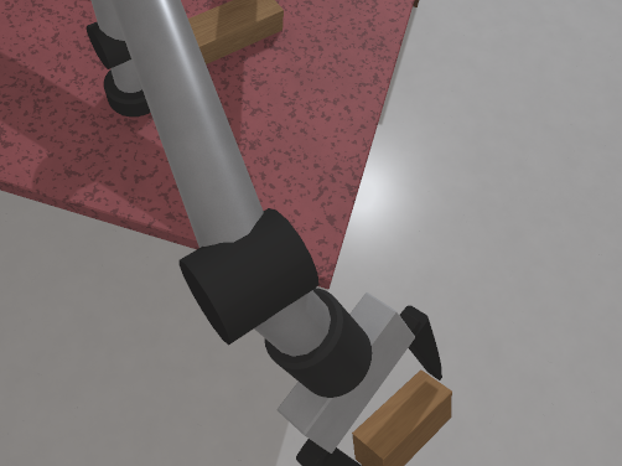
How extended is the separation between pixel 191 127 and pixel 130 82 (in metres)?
0.467

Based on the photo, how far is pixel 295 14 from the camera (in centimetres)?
92.9

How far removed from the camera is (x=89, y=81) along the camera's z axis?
846 millimetres

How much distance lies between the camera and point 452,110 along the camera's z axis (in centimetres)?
169.5

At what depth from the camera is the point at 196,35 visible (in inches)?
33.23

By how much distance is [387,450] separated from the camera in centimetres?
54.6

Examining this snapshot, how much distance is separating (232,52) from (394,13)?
0.851ft

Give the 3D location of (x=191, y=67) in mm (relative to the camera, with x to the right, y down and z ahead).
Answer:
(-71, -98, 372)

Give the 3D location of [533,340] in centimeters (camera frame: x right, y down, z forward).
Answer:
(49.4, 23.5, 142.9)

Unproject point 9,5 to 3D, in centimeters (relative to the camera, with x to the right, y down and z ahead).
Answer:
(-42.9, -32.4, 89.2)

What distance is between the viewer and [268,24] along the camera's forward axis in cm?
88.2

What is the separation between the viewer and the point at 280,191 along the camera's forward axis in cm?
79.4

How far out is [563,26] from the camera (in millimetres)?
1871

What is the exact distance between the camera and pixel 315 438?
0.457 metres
